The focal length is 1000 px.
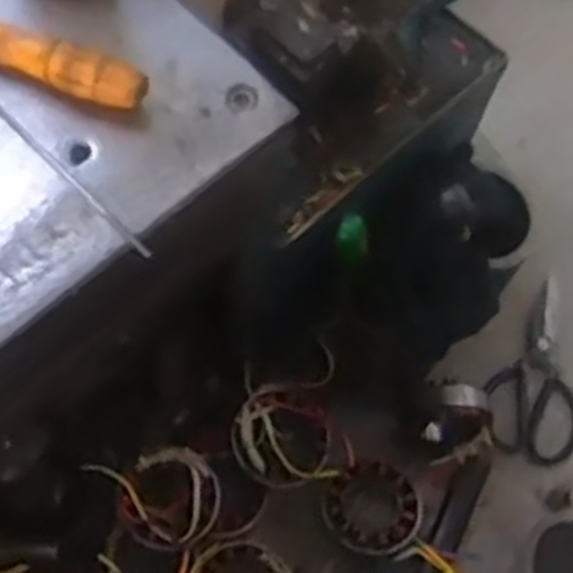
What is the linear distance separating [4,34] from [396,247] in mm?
369

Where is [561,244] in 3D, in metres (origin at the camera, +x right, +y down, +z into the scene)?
(0.299, -0.045, 1.110)

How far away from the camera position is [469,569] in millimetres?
916

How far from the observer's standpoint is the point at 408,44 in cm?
74.2

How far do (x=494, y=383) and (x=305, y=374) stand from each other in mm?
195

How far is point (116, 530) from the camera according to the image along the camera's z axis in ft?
2.757

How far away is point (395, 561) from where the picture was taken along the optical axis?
910 mm

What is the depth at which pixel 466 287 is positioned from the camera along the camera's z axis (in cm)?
84.1

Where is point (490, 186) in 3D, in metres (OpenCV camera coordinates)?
(0.172, -0.084, 0.863)

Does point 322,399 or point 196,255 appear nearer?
point 196,255

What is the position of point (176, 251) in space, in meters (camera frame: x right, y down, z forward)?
(-0.084, -0.026, 0.758)

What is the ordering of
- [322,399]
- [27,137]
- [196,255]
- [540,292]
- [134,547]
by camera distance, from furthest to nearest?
1. [540,292]
2. [322,399]
3. [134,547]
4. [196,255]
5. [27,137]

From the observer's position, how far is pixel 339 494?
0.915 meters

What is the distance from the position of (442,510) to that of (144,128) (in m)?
0.520

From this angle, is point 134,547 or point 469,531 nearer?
point 134,547

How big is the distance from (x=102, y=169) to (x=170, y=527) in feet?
1.373

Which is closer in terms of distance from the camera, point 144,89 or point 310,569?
point 144,89

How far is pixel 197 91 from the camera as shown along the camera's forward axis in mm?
609

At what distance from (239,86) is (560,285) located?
1.830 feet

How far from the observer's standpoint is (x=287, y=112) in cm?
60.6

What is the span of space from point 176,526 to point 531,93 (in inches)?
24.84

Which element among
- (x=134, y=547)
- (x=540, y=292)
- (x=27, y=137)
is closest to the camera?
(x=27, y=137)

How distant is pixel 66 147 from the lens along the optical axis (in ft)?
1.890
